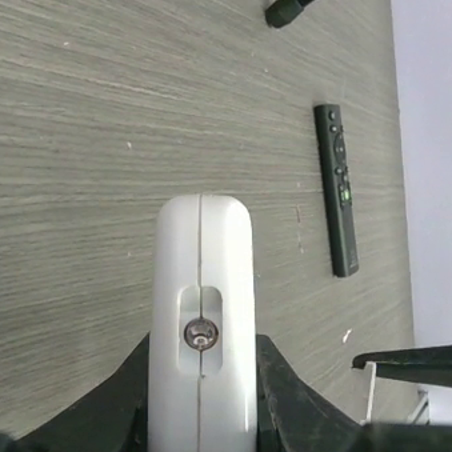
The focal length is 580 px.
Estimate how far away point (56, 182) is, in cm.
23.7
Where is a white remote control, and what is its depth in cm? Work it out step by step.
Position in the image: (202, 335)
Edge pixels: (149, 356), (255, 356)
Apparent span = 255 − 149 = 106 px
True span ≈ 1.7 cm
Depth = focal length × true span / apparent span = 580 × 1.7 / 106 = 9.3 cm
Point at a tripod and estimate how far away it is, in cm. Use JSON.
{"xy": [292, 4], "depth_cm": 40.9}
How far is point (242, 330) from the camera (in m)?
0.09
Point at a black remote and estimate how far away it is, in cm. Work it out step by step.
Position in the image: (327, 112)
Edge pixels: (327, 105), (347, 276)
Apparent span = √((347 − 327)² + (276 − 105)²) = 172 px
True span ≈ 15.0 cm
Depth = focal length × true span / apparent span = 580 × 15.0 / 172 = 50.6 cm
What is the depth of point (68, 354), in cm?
23.8
